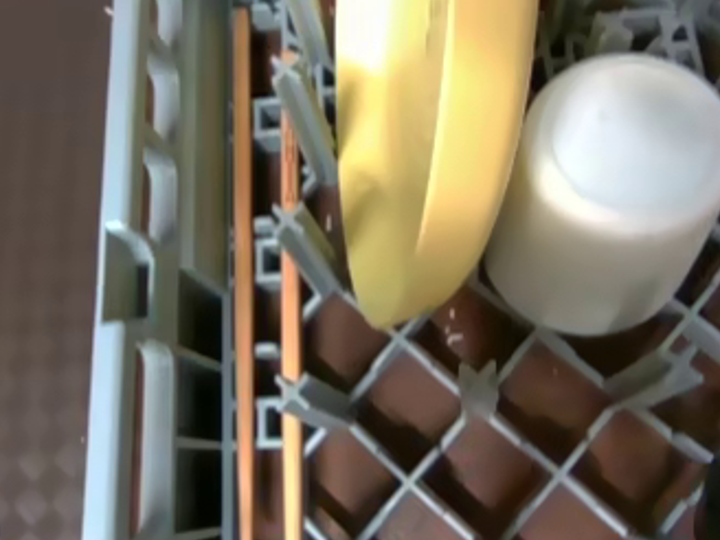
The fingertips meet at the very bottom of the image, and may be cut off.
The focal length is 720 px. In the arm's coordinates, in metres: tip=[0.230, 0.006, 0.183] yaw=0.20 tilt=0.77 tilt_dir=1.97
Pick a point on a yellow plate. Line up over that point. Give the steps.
Yellow plate: at (442, 130)
Where the gripper would land: (423, 509)
Offset right in the image ≈ 0.016 m
Offset up in the image ≈ 0.070 m
Image right, in the arm's axes = (cos(yaw), sin(yaw)) = (cos(0.20), sin(0.20)) = (0.980, 0.199)
Image up, in the arm's axes = (-sin(yaw), cos(yaw)) = (-0.199, 0.980)
Move = offset right × image right + offset up × image up = 0.016 × (0.980, 0.199) + 0.070 × (-0.199, 0.980) = (0.002, 0.072) m
New position = tip + move = (0.230, 0.006) + (0.002, 0.072) = (0.232, 0.078) m
Distance to move = √(0.002² + 0.072²) = 0.072 m
Lined up to begin with (within 0.02 m)? 0.072 ≥ 0.02, so no
